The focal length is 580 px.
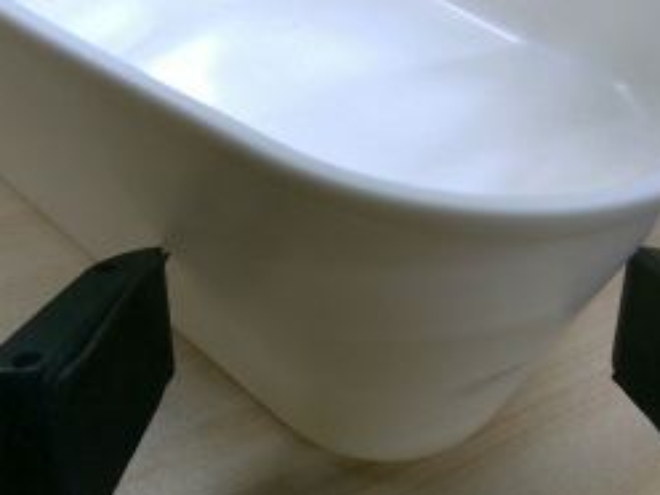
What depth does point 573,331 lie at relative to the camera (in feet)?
0.507

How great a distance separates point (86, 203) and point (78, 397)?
0.193 ft

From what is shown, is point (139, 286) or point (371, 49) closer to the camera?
point (139, 286)

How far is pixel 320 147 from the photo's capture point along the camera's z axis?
0.189 m

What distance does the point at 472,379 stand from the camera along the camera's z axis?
99mm

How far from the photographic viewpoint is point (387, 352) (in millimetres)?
90

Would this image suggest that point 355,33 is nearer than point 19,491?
No

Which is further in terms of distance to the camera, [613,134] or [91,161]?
[613,134]

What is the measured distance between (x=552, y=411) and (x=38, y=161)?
0.131 metres

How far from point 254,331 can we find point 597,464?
0.090 m

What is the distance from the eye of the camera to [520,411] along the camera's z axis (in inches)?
5.49

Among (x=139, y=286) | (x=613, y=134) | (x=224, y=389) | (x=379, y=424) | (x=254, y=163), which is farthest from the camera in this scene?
(x=613, y=134)

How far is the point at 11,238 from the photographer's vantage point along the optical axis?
164 millimetres

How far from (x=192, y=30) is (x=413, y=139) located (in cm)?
10.0

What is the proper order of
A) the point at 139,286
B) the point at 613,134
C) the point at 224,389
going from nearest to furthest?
the point at 139,286 < the point at 224,389 < the point at 613,134

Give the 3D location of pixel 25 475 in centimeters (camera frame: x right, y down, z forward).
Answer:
(-3.3, 2.5, 6.5)

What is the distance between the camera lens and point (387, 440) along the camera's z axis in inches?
4.63

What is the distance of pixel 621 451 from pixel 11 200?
0.584 feet

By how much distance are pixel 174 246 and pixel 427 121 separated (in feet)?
0.425

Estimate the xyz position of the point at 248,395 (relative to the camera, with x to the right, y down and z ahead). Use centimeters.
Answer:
(-1.9, 3.5, 13.9)

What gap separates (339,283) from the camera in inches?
2.91

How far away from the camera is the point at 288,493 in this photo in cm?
12.6

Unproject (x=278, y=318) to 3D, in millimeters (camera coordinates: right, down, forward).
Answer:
(-8, 11, 95)
